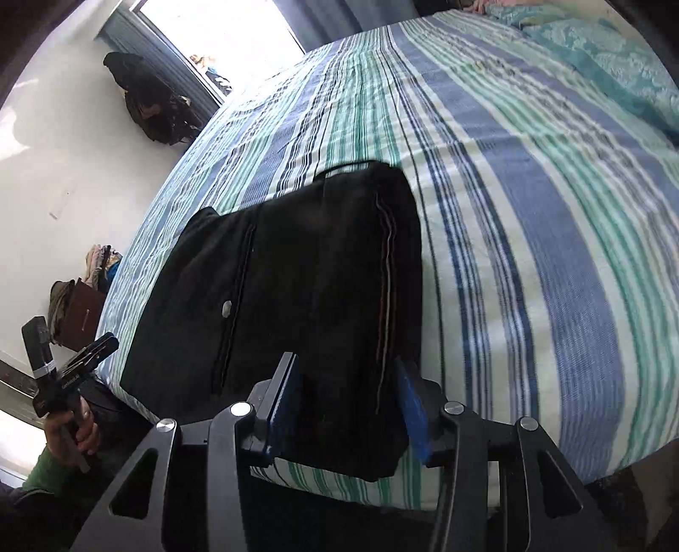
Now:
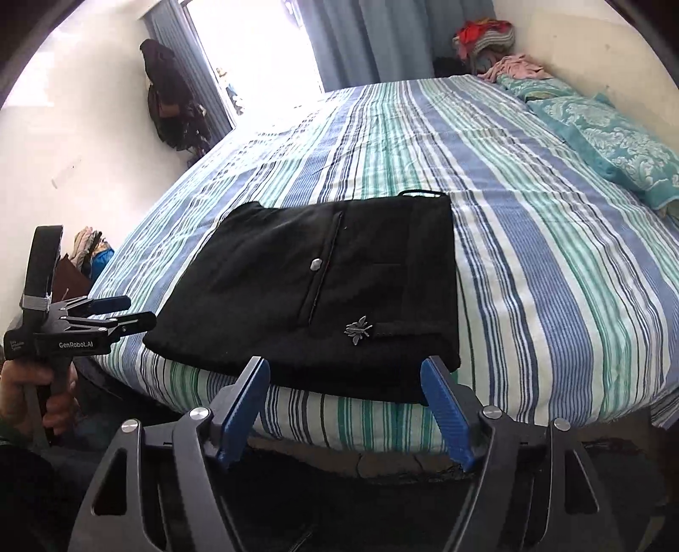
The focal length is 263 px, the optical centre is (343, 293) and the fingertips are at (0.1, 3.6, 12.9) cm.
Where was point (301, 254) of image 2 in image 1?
[222, 286]
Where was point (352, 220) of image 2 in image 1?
[263, 233]
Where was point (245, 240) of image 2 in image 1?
[183, 268]
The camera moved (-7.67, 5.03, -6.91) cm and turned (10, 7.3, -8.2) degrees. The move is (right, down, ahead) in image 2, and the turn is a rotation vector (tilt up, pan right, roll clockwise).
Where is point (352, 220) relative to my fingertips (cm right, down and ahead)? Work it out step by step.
Match in image 1: (263, 233)
Lens distortion: small
With the camera's turn undone = (263, 233) rotated by (-10, -7.3, 8.2) degrees = (234, 265)
Disparity in x = 234 − 352 = -118 px
Pixels from centre = 234 − 343 = -109 px
Depth = (focal length × move right − pixels from centre × move ahead) / disparity = (263 × (-7.67) − (-109) × (-6.91)) / (-118) = (-2017.21 − 753.19) / (-118) = -2770.4 / (-118) = 23.5 cm
Right of the camera ≈ 0.8 cm
Down from the camera ≈ -6.7 cm
From the fingertips = (right, down, depth) − fingertips = (0.8, -6.7, 23.5) − (0.1, 3.6, 12.9) = (0.7, -10.3, 10.6) cm
Would the fingertips close on that exact spot? no
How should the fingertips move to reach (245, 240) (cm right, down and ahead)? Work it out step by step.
Match in image 1: (183, 268)
Lens distortion: too large to triangulate
Estimated depth ≈ 29.4 cm
Right of the camera ≈ -11.8 cm
Down from the camera ≈ -6.2 cm
From the fingertips = (right, down, depth) − fingertips = (-11.8, -6.2, 29.4) − (0.1, 3.6, 12.9) = (-11.9, -9.8, 16.5) cm
Would the fingertips close on that exact spot? no
